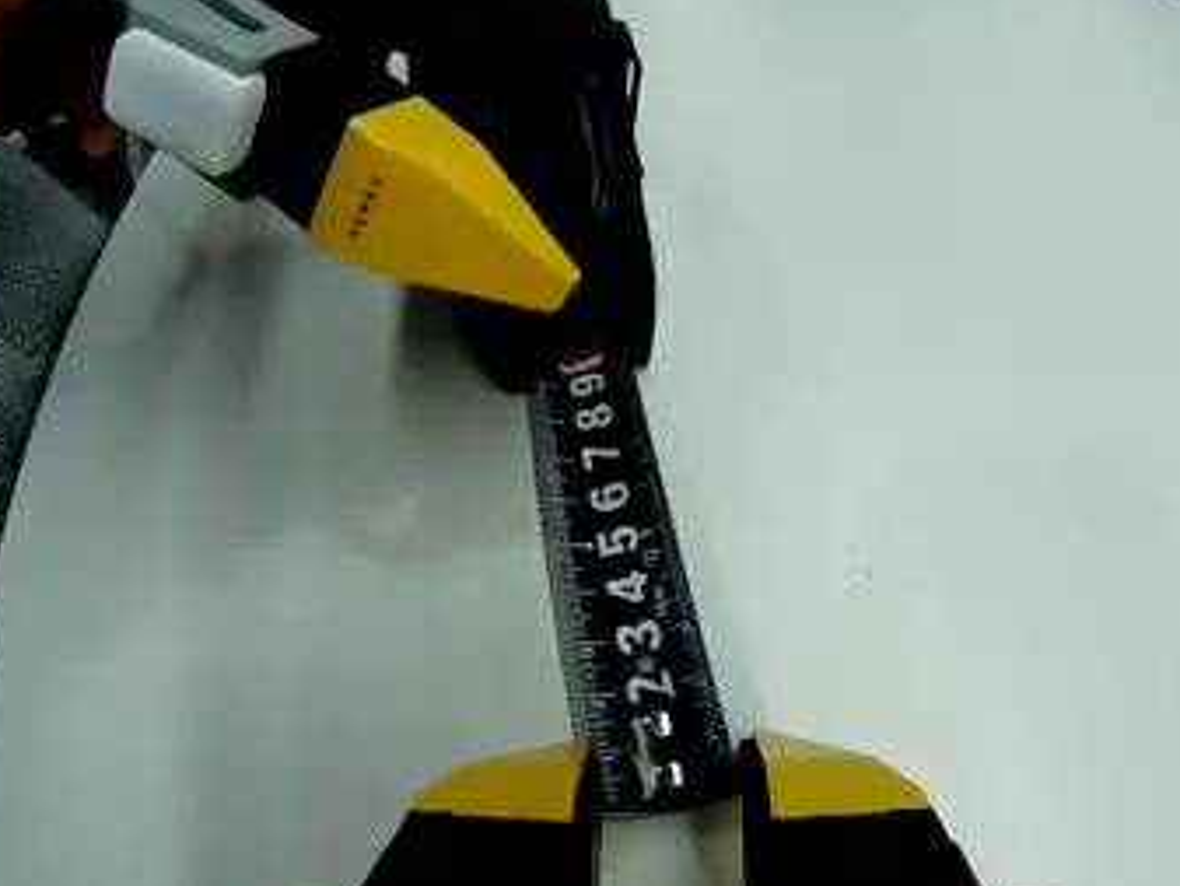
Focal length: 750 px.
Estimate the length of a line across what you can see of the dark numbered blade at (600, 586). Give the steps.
Real size ≈ 2.4 cm
Opposite edges: (553, 599), (682, 566)
Size in pixels = √((682 - 553)² + (599 - 566)²) = 133 px
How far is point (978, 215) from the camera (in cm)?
19.8
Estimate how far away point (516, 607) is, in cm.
14.3
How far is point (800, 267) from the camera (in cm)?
19.0
